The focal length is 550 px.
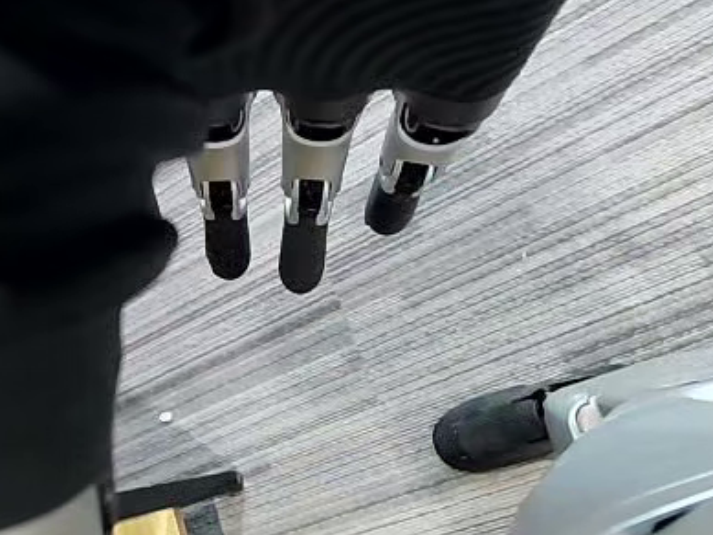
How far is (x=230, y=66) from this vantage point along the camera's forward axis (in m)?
0.064

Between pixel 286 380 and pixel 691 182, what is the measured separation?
428mm

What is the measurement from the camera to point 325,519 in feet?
1.844

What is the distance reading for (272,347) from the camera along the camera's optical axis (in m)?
0.617

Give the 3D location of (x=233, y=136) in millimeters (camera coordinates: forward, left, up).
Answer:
(111, 25, 26)

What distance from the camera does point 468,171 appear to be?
1.998 feet

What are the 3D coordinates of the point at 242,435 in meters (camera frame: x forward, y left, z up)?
(0.602, 0.128, -0.191)

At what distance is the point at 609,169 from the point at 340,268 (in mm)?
275

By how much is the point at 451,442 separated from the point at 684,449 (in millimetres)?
385

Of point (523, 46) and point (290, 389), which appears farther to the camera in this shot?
point (290, 389)

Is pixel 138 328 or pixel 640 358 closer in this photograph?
pixel 640 358

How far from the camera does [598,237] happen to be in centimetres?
56.6

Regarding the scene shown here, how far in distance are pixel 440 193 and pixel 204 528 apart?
454 mm

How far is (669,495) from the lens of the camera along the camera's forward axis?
135mm

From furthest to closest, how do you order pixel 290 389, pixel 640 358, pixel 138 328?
pixel 138 328
pixel 290 389
pixel 640 358

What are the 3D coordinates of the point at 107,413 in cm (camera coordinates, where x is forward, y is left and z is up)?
(5.5, 2.7, -1.6)

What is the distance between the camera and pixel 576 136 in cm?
59.1

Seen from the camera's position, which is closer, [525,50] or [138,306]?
[525,50]

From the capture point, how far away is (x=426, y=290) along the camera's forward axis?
1.940ft

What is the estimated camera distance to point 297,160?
13.5 cm

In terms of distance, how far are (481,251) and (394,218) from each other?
1.429 feet

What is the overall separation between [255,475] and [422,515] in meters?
0.181

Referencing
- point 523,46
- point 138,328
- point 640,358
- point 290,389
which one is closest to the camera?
point 523,46
